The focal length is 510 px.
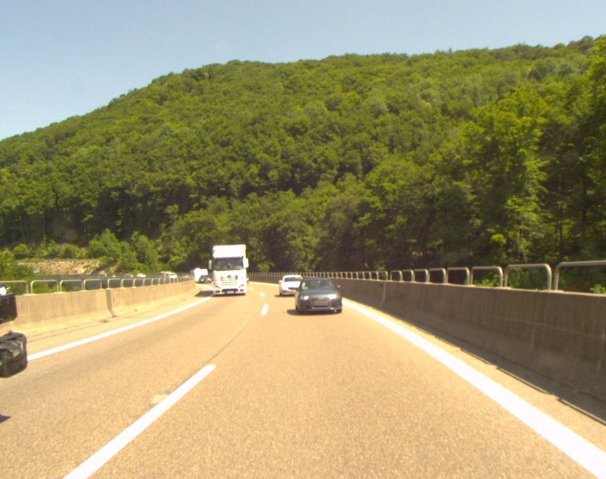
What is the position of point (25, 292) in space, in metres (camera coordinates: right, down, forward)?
(-7.91, 1.56, 14.67)

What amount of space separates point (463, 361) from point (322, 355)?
9.10ft

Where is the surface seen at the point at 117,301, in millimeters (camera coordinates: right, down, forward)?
(-7849, 2690, 21538)

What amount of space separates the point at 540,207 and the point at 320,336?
2583 inches

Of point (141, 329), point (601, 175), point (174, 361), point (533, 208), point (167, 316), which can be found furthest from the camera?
point (601, 175)

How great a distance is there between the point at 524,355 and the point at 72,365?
831cm

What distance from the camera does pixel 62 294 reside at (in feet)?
54.9

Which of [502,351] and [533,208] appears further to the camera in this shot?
[533,208]

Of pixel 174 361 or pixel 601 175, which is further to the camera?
pixel 601 175

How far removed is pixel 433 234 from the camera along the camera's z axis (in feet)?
261

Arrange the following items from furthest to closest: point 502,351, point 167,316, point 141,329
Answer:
point 167,316 → point 141,329 → point 502,351

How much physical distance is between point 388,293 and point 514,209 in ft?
178

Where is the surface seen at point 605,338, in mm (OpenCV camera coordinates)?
(3330, 1103, 5399)

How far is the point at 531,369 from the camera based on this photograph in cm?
700

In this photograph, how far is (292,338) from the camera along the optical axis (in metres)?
13.0

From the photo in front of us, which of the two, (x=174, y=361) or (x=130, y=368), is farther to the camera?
(x=174, y=361)

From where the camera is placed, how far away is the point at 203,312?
23647 mm

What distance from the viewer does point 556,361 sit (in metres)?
6.49

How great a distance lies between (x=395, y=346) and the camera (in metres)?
10.8

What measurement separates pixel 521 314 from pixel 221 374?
497cm

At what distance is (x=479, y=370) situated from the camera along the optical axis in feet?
25.7

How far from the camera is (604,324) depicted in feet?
18.1

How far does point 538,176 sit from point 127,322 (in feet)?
205
